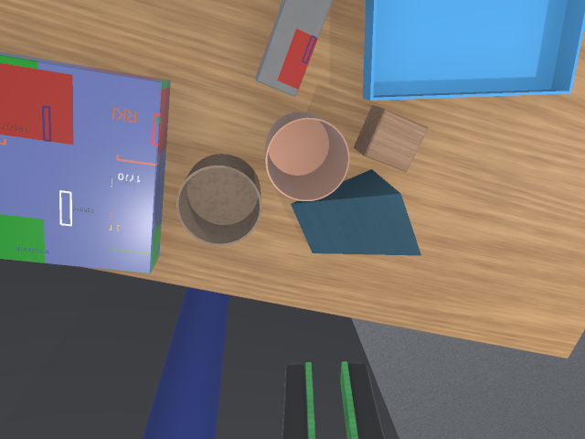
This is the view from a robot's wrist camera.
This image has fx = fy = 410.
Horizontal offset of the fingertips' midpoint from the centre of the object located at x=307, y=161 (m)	0.04 metres
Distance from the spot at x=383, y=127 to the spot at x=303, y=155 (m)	0.07 metres
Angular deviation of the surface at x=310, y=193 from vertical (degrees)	1 degree
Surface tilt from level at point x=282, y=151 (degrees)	0 degrees
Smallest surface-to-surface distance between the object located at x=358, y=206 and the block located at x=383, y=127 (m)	0.01 metres
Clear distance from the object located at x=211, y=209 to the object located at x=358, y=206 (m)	0.03 metres
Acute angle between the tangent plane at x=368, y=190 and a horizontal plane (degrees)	90 degrees
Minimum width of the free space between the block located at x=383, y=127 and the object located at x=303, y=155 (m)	0.02 metres
